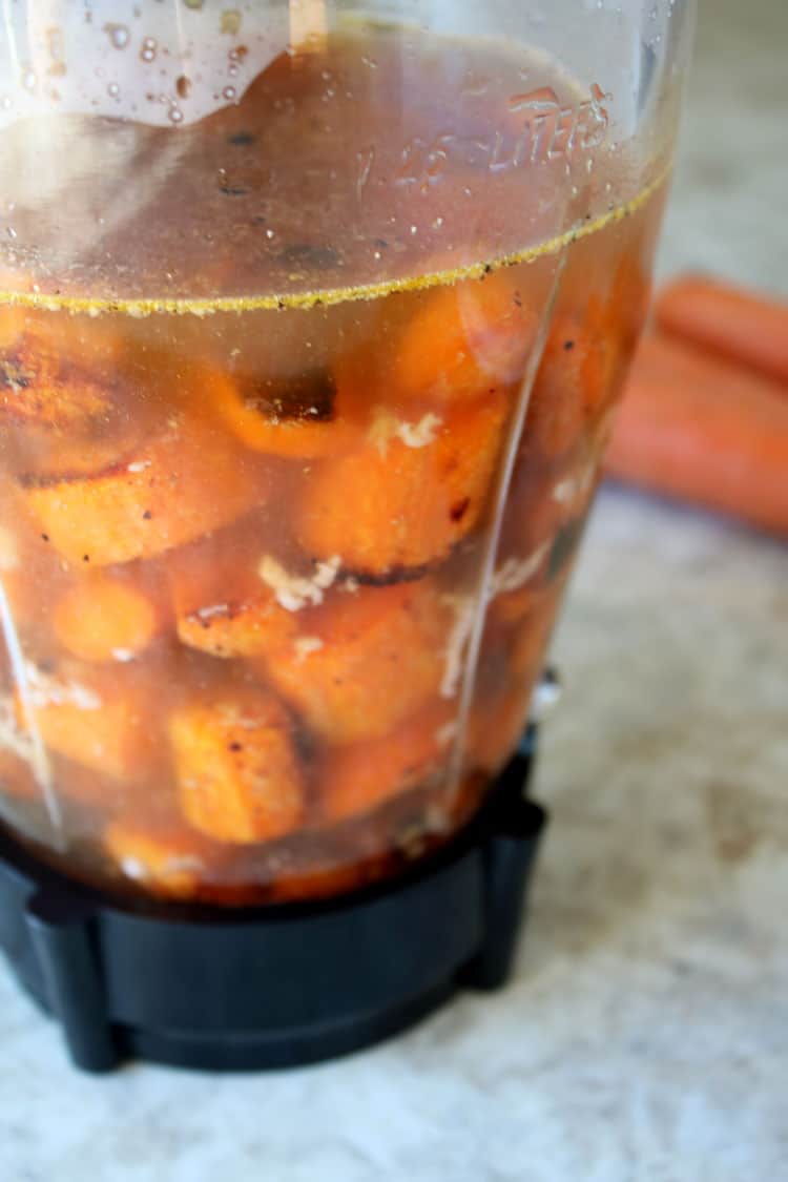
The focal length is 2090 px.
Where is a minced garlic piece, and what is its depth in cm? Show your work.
Position in the image: (297, 583)
Endpoints: (263, 580), (332, 582)
Apparent span = √((332 − 263)² + (582 − 580)²) = 69 px
Actual span ≈ 1.1 cm
Depth = focal length × actual span ÷ apparent span = 2090 × 1.1 ÷ 69 = 33.3 cm
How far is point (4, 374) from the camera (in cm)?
32.1
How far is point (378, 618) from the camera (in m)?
0.349
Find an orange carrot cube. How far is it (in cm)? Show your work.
Position in the image: (237, 768)
Endpoints: (211, 701), (266, 841)
Apparent span = √((266 − 211)² + (841 − 701)²) = 150 px
Actual span ≈ 2.6 cm
Depth = focal length × actual span ÷ apparent span = 2090 × 2.6 ÷ 150 = 36.2 cm
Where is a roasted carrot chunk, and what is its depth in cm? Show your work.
Position in the image: (148, 497)
Endpoints: (44, 530), (247, 469)
Apparent span = √((247 − 44)² + (530 − 469)²) = 212 px
Actual span ≈ 3.3 cm
Depth = focal length × actual span ÷ apparent span = 2090 × 3.3 ÷ 212 = 32.5 cm
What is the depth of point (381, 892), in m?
0.393
